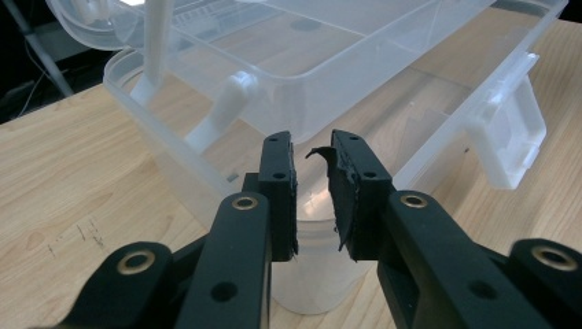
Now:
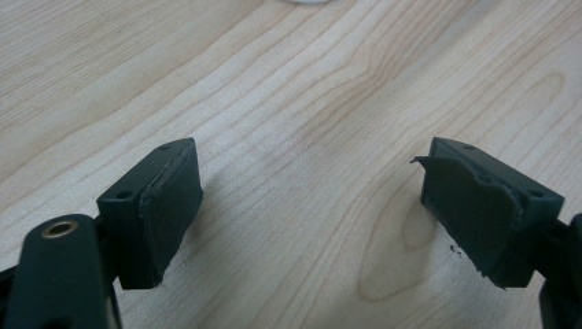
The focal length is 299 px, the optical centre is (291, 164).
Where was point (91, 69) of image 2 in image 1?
out of view
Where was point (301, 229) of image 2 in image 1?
out of view
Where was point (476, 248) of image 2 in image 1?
on the gripper
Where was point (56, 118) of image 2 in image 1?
out of view
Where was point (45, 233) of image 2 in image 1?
on the gripper
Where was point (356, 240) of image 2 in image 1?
out of view
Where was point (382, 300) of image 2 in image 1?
out of view
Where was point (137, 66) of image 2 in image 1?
out of view
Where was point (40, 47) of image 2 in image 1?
out of view
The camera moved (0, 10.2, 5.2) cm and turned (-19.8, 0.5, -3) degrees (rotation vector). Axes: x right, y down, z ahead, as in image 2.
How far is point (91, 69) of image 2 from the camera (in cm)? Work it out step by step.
Match in image 1: out of view, so can't triangulate
Depth ≈ 13.0 cm
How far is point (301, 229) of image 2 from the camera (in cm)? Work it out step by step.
Match in image 1: out of view, so can't triangulate
Depth ≈ 10.3 cm
